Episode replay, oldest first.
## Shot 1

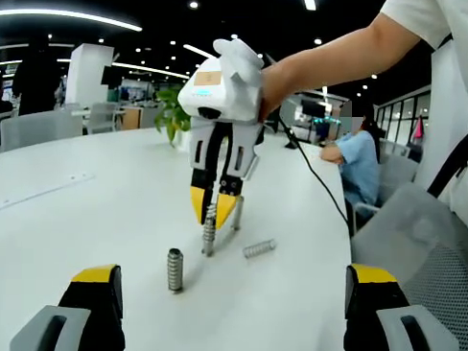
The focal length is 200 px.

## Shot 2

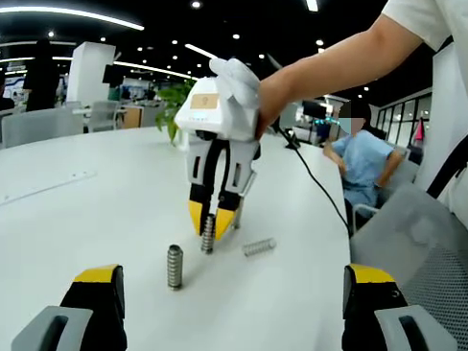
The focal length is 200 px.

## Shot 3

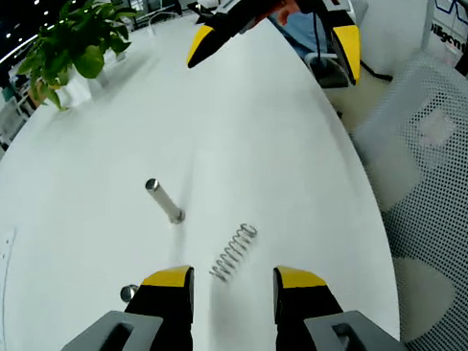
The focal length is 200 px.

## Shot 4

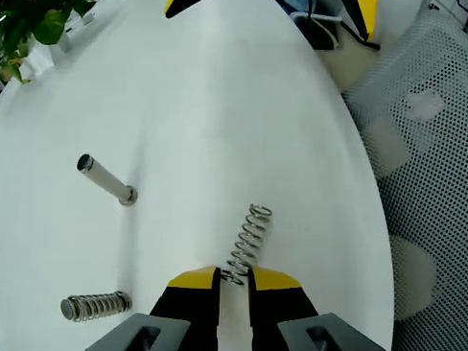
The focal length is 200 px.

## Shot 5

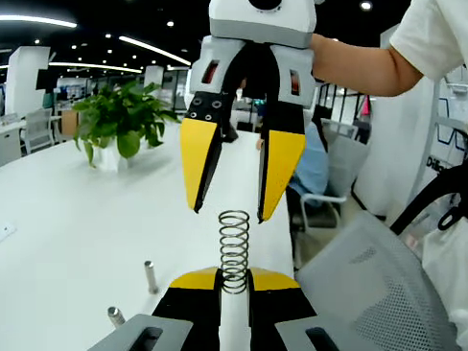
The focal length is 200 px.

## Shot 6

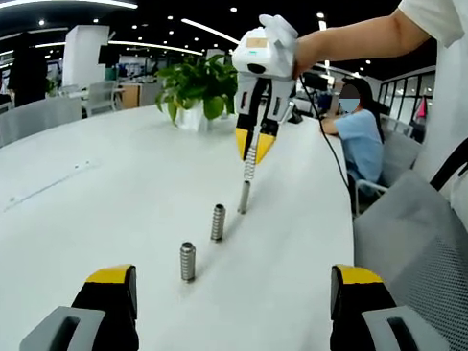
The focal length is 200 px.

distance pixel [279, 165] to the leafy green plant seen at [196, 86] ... 15.0 inches
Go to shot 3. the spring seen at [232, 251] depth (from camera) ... 6.4 inches
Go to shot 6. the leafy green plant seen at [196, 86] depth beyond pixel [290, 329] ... 18.7 inches
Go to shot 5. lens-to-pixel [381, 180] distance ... 82.6 inches
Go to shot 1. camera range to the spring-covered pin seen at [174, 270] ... 6.9 inches
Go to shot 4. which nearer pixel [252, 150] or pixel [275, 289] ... pixel [275, 289]
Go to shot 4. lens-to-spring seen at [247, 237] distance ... 5.1 inches
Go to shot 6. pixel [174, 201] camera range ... 13.5 inches
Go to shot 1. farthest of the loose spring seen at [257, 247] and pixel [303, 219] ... pixel [303, 219]
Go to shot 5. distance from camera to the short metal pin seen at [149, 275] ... 8.7 inches
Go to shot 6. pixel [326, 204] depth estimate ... 15.9 inches
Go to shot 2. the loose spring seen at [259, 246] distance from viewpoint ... 11.1 inches
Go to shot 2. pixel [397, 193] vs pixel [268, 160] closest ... pixel [397, 193]
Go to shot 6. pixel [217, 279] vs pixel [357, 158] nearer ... pixel [217, 279]
